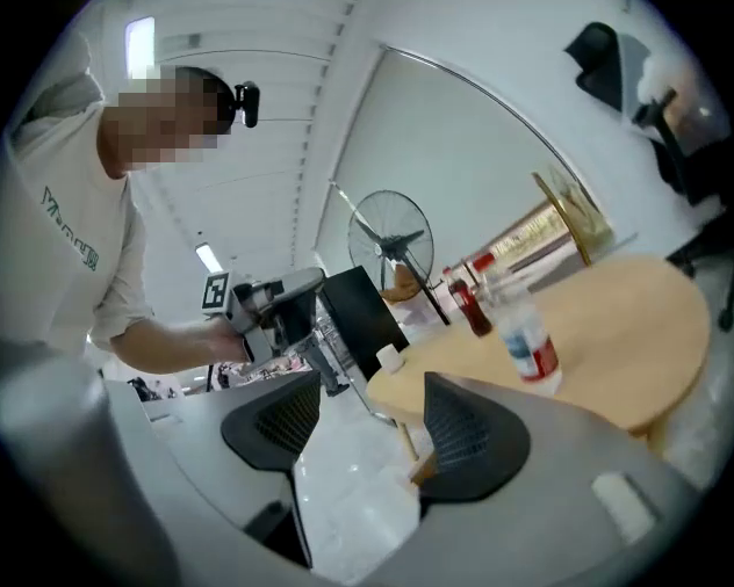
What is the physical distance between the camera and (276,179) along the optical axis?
1988mm

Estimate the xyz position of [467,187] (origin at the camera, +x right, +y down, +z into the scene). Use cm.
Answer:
(73.5, -78.0, 105.0)

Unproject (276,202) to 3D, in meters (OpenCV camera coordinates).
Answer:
(-1.402, -1.400, 2.354)

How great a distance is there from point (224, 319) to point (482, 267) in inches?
13.85

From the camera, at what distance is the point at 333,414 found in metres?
1.63

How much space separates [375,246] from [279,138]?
5.971ft

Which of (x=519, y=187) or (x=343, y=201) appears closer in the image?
(x=519, y=187)

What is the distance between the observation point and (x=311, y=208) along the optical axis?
2576 mm

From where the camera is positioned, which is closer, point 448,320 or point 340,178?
point 448,320

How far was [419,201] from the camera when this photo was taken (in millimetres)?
1406

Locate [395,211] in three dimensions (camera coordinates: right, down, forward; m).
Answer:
(0.179, -0.520, 1.034)

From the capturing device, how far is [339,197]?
2241 millimetres

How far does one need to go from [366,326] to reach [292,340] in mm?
835

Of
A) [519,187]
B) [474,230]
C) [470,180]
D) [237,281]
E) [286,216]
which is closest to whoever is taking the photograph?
[237,281]

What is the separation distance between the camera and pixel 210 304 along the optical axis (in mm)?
198

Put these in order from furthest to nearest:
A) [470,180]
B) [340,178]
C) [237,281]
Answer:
[340,178] → [470,180] → [237,281]

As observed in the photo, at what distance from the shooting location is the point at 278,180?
6.628 ft

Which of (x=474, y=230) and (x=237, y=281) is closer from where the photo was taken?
(x=237, y=281)

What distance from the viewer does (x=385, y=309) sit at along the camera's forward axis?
3.884 feet

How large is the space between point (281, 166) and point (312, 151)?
18.22 inches

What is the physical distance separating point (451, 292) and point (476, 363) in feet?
0.73

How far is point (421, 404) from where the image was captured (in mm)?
374

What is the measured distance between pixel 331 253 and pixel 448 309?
2296 mm
